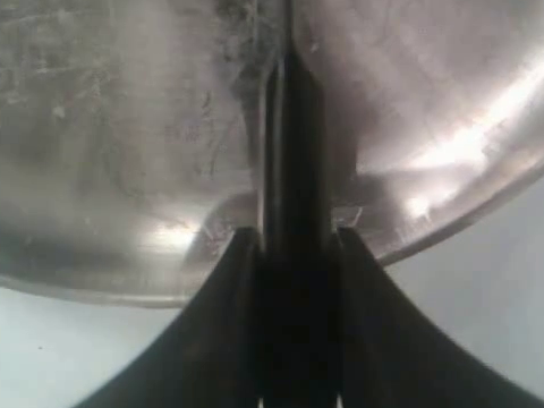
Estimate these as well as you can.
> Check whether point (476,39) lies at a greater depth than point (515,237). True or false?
False
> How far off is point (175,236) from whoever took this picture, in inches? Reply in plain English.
Along the camera's viewing axis, point (175,236) is 6.0 in out.
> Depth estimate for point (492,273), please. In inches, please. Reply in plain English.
Seen from the camera, point (492,273) lies at a depth of 6.4 in.
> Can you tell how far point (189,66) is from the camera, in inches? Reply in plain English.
Point (189,66) sits 5.4 in from the camera.
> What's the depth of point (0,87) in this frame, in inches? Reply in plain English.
Looking through the camera, point (0,87) is about 5.5 in away.
